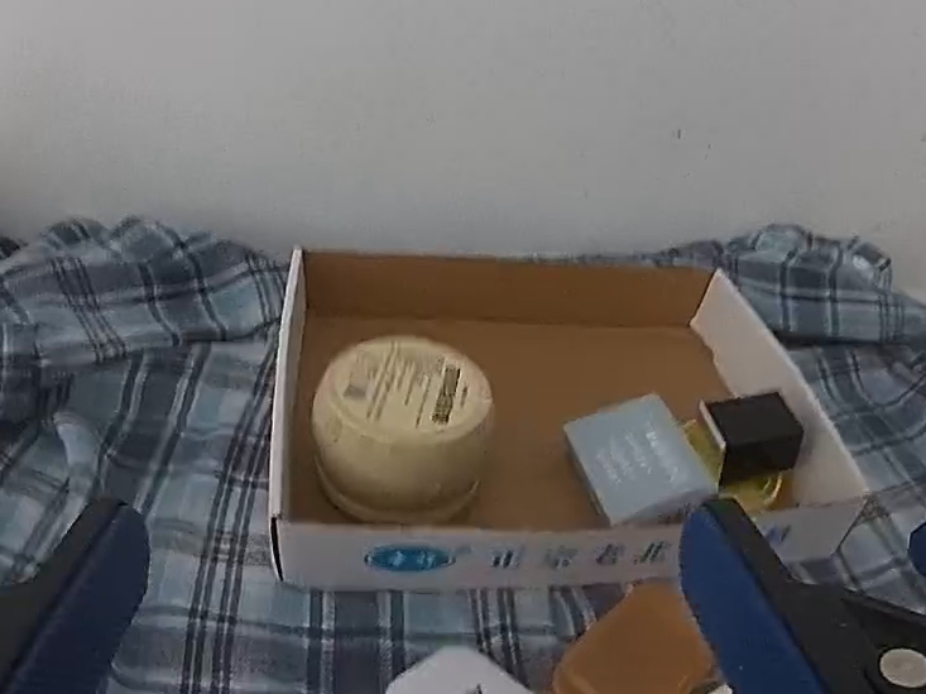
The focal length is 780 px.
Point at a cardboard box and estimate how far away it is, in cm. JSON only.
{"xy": [518, 555], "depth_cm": 26.0}
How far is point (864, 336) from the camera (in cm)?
41.2
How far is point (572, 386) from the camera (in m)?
0.385
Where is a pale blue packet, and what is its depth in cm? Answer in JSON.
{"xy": [631, 467], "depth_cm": 30.5}
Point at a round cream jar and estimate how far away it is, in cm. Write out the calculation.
Pixel: (402, 429)
Edges: (311, 429), (493, 429)
Apparent span = 493 - 311 = 182 px
True span ≈ 6.8 cm
Depth = focal length * true span / apparent span = 780 * 6.8 / 182 = 29.1 cm
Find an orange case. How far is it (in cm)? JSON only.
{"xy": [624, 661], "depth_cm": 23.1}
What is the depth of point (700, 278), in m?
0.423
